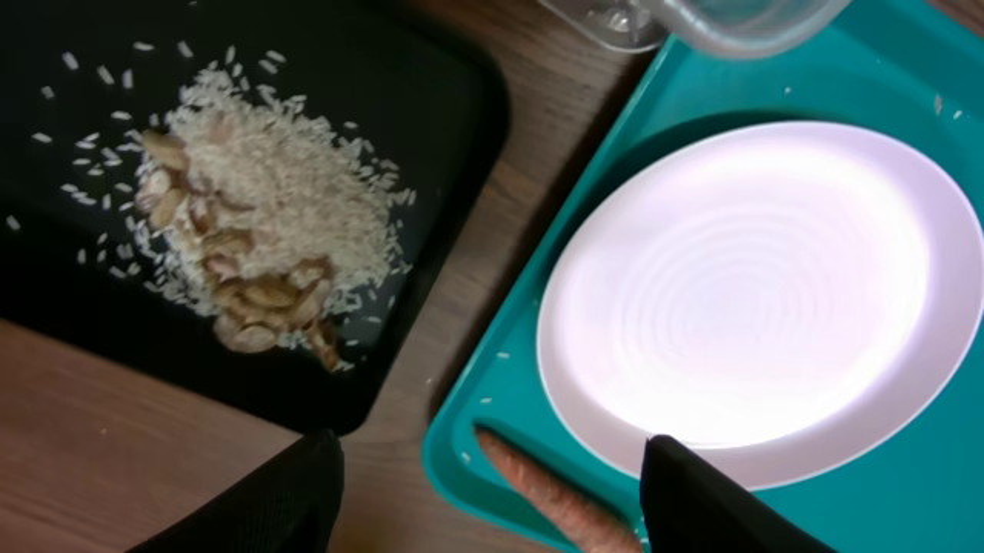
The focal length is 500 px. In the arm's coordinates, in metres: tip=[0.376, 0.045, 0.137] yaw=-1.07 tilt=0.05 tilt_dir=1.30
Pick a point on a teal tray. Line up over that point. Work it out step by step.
Teal tray: pixel (907, 63)
Where the gripper would land: (503, 222)
Gap right in the image ≈ 0.149 m
Gap up in the image ≈ 0.069 m
Image right, in the arm's axes = (cos(yaw), sin(yaw)) = (cos(-1.07), sin(-1.07)) = (0.480, -0.877)
Image up, in the arm's axes = (-sin(yaw), cos(yaw)) = (0.877, 0.480)
Move = gap right × image right + gap up × image up = 0.149 × (0.480, -0.877) + 0.069 × (0.877, 0.480) = (0.132, -0.098) m
Goal = tip + move = (0.376, 0.045) + (0.132, -0.098) = (0.508, -0.053) m
Distance to move = √(0.132² + (-0.098)²) = 0.164 m
Already lined up (within 0.02 m)? 0.164 ≥ 0.02, so no
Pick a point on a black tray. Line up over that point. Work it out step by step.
Black tray: pixel (417, 92)
Where the gripper would land: (503, 222)
Gap right in the image ≈ -0.035 m
Gap up in the image ≈ 0.055 m
Image right, in the arm's axes = (cos(yaw), sin(yaw)) = (cos(-1.07), sin(-1.07)) = (0.480, -0.877)
Image up, in the arm's axes = (-sin(yaw), cos(yaw)) = (0.877, 0.480)
Move = gap right × image right + gap up × image up = -0.035 × (0.480, -0.877) + 0.055 × (0.877, 0.480) = (0.031, 0.057) m
Goal = tip + move = (0.376, 0.045) + (0.031, 0.057) = (0.407, 0.102) m
Distance to move = √(0.031² + 0.057²) = 0.065 m
Already lined up (within 0.02 m)? 0.065 ≥ 0.02, so no
